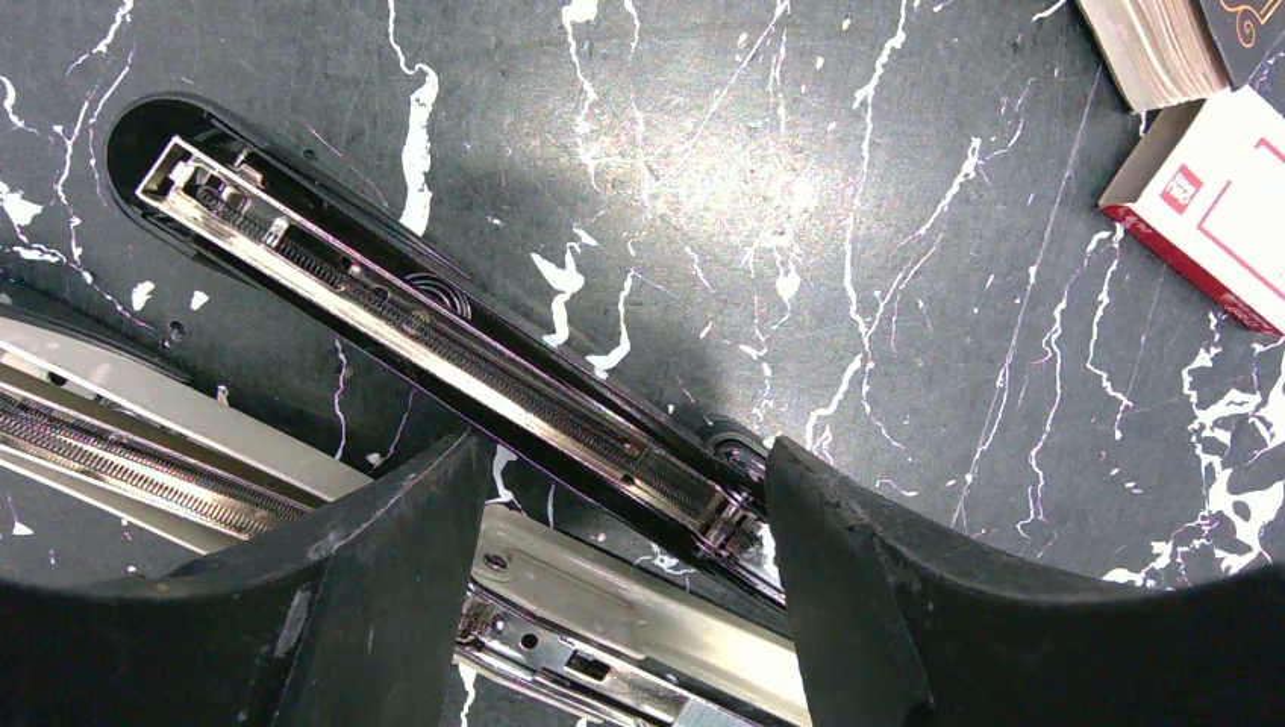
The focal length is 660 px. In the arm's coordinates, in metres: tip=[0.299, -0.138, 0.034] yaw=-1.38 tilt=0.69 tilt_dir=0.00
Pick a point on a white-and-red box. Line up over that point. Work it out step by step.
White-and-red box: pixel (1193, 196)
Spot straight below the gripper: (620, 447)
Offset right in the image ≈ 0.147 m
Offset up in the image ≈ 0.057 m
Image right, in the arm's axes = (cos(yaw), sin(yaw)) = (cos(-1.38), sin(-1.38)) = (0.190, -0.982)
Image up, in the arm's axes = (-sin(yaw), cos(yaw)) = (0.982, 0.190)
Move = offset right × image right + offset up × image up = 0.147 × (0.190, -0.982) + 0.057 × (0.982, 0.190) = (0.084, -0.134) m
New position = tip + move = (0.299, -0.138) + (0.084, -0.134) = (0.383, -0.272) m
Length of the move = √(0.084² + (-0.134)²) = 0.158 m
Lined up before moving (within 0.02 m)? 0.158 ≥ 0.02, so no
